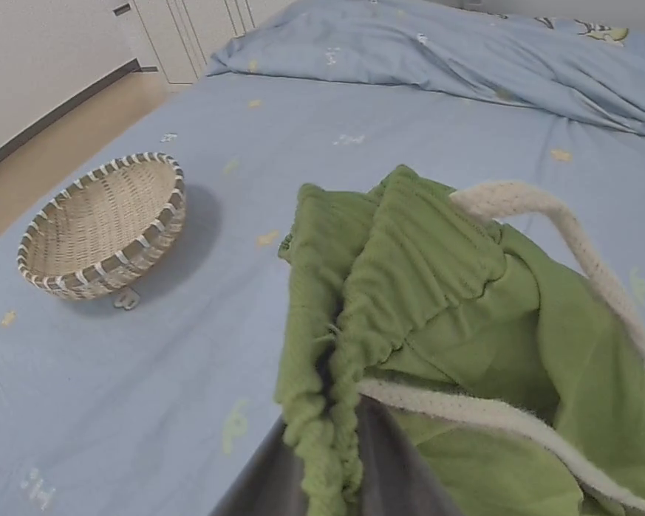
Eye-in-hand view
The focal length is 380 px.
**Question:** What depth would a depth sensor at the camera report for the point at (577,29)? Answer in cm. Digits only.
**Answer:** 72.0

**Question:** How much farther into the scene does the point at (620,24) lie than the point at (506,136)? Answer in cm. Digits only.
**Answer:** 52.2

**Question:** I'm trying to figure out if the point at (325,48) or the point at (323,122) is closer to the camera. Which?
**Answer:** point at (323,122)

